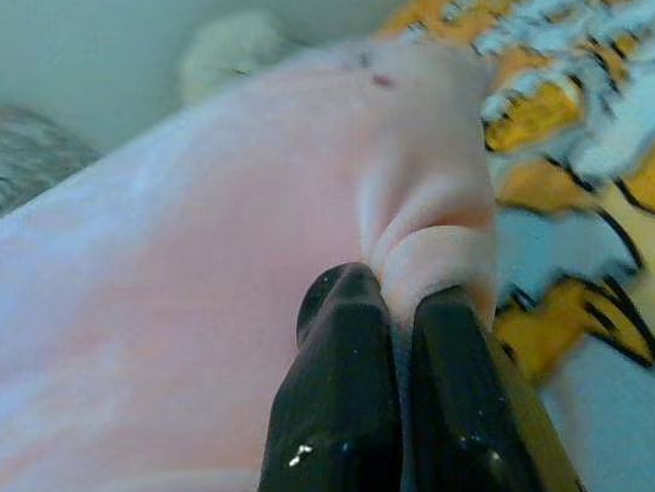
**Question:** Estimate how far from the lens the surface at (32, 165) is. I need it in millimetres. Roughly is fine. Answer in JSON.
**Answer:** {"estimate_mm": 1224}

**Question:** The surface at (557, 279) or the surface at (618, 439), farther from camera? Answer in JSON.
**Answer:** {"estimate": "surface at (557, 279)"}

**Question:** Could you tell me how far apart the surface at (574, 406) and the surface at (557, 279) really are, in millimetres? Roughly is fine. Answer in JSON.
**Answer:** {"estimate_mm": 86}

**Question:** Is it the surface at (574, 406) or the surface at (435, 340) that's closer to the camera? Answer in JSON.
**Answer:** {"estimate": "surface at (435, 340)"}

